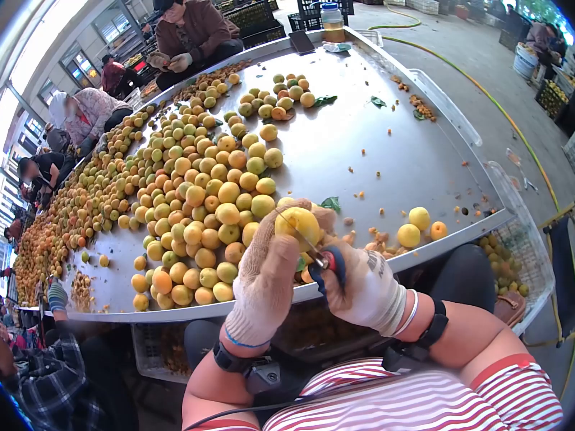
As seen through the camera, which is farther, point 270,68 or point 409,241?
point 270,68

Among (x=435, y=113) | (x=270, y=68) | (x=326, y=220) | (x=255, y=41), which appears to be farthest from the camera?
(x=255, y=41)

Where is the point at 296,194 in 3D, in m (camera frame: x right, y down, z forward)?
(0.020, -0.046, 0.481)

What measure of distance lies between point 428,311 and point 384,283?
0.079 m

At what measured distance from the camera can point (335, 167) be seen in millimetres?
484

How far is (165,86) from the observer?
0.875 m

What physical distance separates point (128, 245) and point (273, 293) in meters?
0.620

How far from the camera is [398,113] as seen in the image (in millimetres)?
502

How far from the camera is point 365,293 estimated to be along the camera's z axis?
20.3 centimetres

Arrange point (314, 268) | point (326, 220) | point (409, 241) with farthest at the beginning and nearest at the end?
1. point (409, 241)
2. point (326, 220)
3. point (314, 268)

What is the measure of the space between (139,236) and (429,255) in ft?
2.431

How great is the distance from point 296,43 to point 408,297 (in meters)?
0.962

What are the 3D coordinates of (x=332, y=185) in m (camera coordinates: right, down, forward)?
(0.098, -0.065, 0.467)

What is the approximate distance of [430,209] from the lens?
0.383m

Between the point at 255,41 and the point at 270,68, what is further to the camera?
the point at 255,41

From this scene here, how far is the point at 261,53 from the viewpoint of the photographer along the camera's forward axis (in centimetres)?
80.2

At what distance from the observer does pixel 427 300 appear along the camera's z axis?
21.6cm

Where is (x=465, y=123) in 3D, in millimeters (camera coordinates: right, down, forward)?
(655, -342, 561)

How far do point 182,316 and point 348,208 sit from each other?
398 mm

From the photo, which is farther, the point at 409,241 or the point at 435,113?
the point at 435,113

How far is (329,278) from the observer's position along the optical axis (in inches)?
8.37

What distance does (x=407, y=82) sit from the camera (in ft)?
1.648

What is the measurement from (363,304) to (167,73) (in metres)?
1.297
